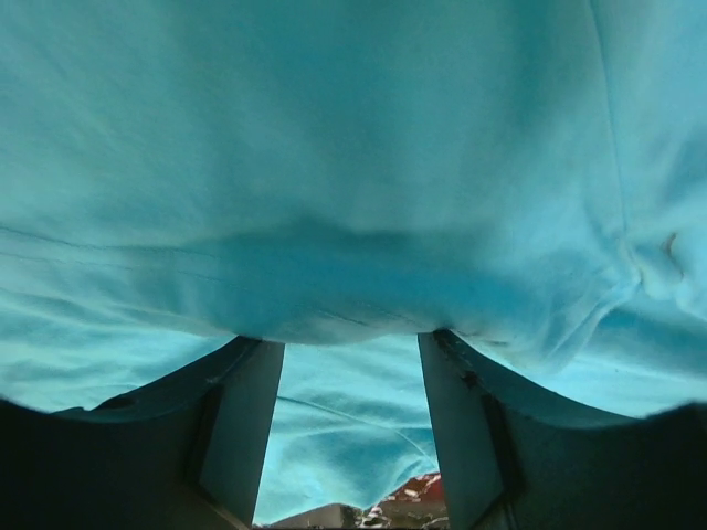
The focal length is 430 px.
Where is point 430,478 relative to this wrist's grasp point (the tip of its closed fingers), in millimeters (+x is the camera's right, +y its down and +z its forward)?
(49, 113, 120)

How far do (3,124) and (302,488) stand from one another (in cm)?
18.9

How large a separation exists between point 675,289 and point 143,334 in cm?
16.6

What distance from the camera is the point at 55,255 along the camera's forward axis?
0.116 meters

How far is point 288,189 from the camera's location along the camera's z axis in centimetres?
10.6

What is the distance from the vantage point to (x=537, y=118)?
0.097 metres

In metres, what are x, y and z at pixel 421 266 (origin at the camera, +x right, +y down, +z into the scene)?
(0.019, -0.001, 0.121)

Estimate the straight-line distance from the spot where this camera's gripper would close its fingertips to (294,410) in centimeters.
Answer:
4.8

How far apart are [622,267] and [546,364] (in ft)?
0.138

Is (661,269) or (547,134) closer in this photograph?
(547,134)

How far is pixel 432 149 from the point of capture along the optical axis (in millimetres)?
101

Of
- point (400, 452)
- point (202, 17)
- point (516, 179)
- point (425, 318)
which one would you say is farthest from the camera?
point (400, 452)

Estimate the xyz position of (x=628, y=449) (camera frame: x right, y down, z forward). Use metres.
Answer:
(0.027, 0.018, 0.042)

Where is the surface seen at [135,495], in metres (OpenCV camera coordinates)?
(-0.030, 0.031, 0.058)

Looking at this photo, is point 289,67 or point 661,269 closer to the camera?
point 289,67

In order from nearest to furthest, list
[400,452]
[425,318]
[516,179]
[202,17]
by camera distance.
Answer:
[202,17], [516,179], [425,318], [400,452]

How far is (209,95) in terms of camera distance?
9.0 cm

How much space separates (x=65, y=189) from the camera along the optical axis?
0.103 m

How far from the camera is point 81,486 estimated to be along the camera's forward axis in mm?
47

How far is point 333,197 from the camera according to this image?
108mm

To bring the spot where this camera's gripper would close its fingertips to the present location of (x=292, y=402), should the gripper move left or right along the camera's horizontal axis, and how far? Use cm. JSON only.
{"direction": "left", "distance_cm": 2.3}

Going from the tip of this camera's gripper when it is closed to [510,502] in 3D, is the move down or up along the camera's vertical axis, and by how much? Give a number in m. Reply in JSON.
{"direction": "down", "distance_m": 0.017}

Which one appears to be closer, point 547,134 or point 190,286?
point 547,134

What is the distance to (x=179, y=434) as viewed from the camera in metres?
0.065

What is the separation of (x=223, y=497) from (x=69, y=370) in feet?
0.317

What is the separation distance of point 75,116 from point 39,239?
0.040 metres

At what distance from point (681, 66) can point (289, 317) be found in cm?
10.9
